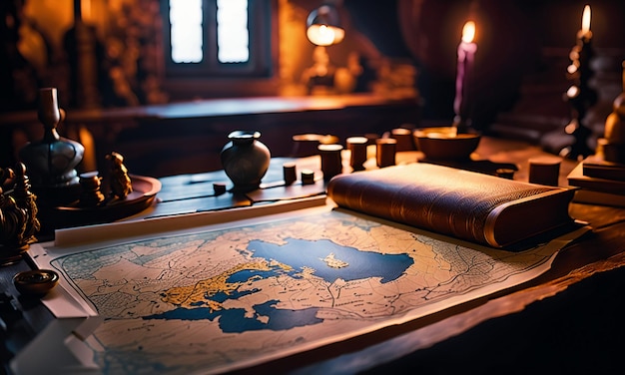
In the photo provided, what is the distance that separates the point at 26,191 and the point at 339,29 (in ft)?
7.51

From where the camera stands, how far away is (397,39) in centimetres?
560

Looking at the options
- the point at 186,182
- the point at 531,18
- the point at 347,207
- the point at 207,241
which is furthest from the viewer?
the point at 531,18

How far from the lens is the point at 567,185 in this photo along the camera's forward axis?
2.21 m

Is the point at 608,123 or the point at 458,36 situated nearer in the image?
the point at 608,123

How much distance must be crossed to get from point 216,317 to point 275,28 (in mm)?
4613

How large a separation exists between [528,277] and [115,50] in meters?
3.88

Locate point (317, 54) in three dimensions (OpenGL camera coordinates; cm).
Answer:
(5, 114, -572)

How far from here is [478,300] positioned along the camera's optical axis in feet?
3.92

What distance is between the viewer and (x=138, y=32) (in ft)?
15.5

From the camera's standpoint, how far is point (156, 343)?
1.02 m

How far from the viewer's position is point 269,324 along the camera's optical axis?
3.56 feet

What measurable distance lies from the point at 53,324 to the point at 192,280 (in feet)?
1.05

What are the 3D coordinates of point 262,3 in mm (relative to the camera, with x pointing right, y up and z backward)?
(-407, 1486, -5379)

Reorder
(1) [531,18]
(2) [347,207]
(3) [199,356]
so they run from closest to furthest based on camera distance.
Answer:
(3) [199,356]
(2) [347,207]
(1) [531,18]

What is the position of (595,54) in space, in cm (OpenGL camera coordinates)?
(156, 74, -368)

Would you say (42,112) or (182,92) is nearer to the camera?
(42,112)

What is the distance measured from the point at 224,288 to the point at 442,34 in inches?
177

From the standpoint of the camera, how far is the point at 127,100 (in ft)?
15.3

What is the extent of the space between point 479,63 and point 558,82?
0.80 m

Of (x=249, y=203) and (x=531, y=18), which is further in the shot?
(x=531, y=18)

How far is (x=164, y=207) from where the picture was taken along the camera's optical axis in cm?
184

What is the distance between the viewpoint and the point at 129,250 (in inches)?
58.7
